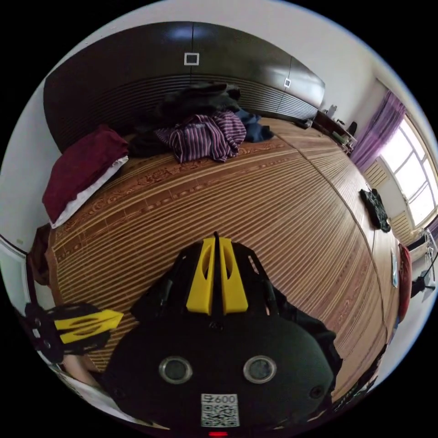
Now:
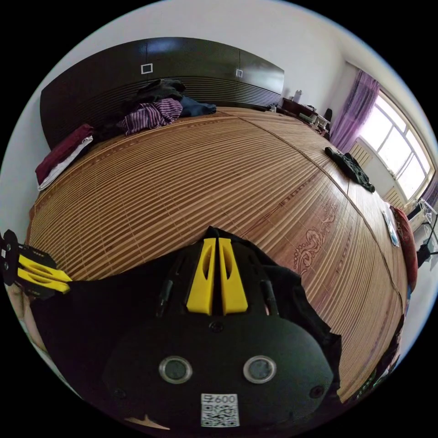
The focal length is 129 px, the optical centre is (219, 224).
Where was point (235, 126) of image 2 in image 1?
[301, 169]
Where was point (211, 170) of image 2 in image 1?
[300, 254]
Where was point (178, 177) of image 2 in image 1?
[276, 264]
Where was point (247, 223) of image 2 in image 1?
[319, 304]
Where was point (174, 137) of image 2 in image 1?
[252, 186]
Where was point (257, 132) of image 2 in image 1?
[319, 180]
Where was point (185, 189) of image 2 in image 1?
[285, 280]
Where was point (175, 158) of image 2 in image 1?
[267, 233]
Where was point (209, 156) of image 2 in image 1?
[295, 231]
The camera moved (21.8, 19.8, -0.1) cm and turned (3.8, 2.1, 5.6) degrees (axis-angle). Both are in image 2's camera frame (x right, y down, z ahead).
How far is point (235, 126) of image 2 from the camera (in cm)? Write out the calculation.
Match in image 1: (301, 169)
Lens distortion: too large to triangulate
Depth ≈ 45.1 cm
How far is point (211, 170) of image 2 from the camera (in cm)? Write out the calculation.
Match in image 1: (300, 254)
Lens distortion: too large to triangulate
Depth ≈ 28.5 cm
